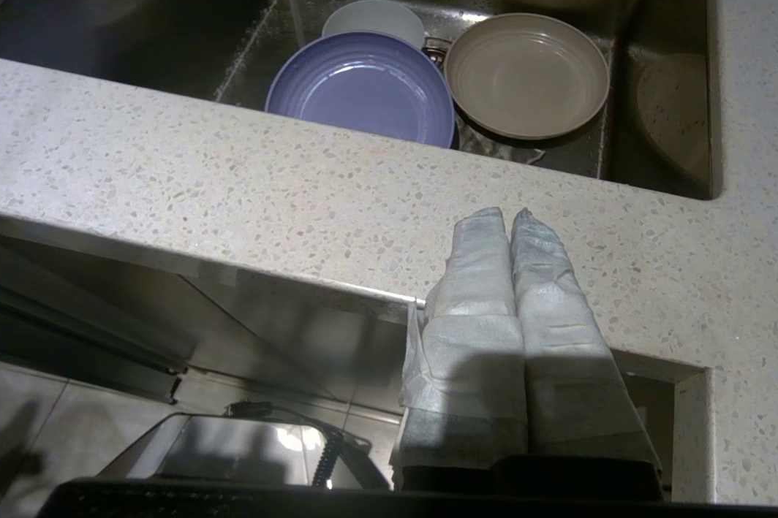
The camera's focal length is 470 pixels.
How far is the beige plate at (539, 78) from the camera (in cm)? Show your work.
Actual size ≈ 19.8 cm
Edge pixels: (444, 62), (607, 90)
Size in the image = sqrt((607 - 444)^2 + (90 - 62)^2) = 165 px
Depth = focal length * actual size / size in the image = 470 * 19.8 / 165 = 56.4 cm
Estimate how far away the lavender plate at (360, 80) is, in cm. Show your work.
Actual size ≈ 17.6 cm
Edge pixels: (283, 65), (451, 98)
Size in the image = sqrt((451 - 283)^2 + (98 - 65)^2) = 171 px
Depth = focal length * actual size / size in the image = 470 * 17.6 / 171 = 48.4 cm
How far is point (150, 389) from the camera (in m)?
0.929
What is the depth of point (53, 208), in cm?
25.3
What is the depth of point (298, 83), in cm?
49.7
